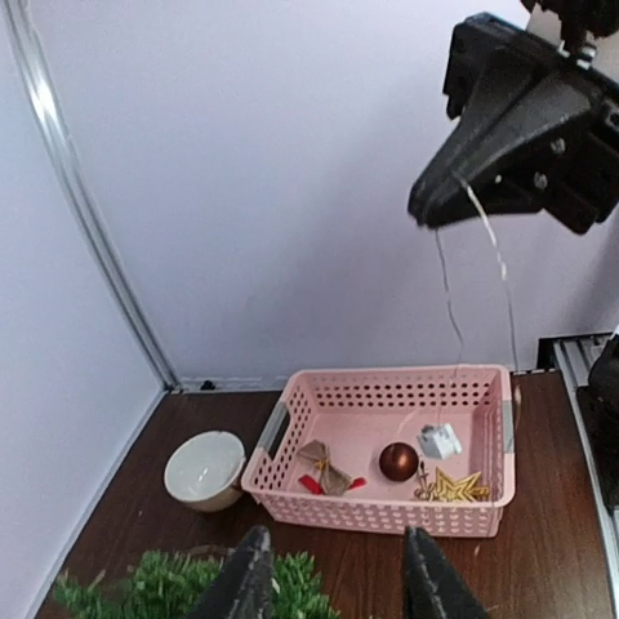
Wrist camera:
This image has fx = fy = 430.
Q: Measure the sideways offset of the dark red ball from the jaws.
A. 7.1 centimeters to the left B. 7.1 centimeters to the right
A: B. 7.1 centimeters to the right
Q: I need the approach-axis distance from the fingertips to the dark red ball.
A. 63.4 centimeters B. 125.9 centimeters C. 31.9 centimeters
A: C. 31.9 centimeters
